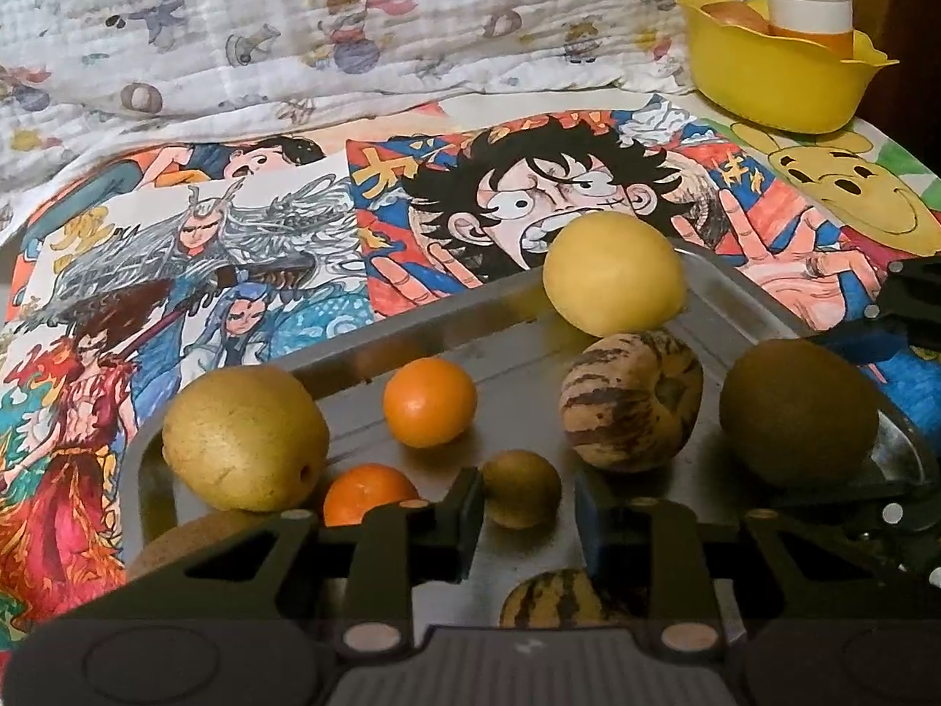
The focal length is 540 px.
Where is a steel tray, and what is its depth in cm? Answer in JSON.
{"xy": [503, 332], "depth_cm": 25.1}
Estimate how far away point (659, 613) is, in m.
0.068
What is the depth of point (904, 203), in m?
0.360
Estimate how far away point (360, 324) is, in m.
0.253
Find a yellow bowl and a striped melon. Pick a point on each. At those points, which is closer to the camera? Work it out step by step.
Yellow bowl: pixel (791, 84), depth ≈ 37.6 cm
Striped melon: pixel (629, 404), depth ≈ 17.1 cm
Depths: 17.1 < 37.6
Closer: striped melon
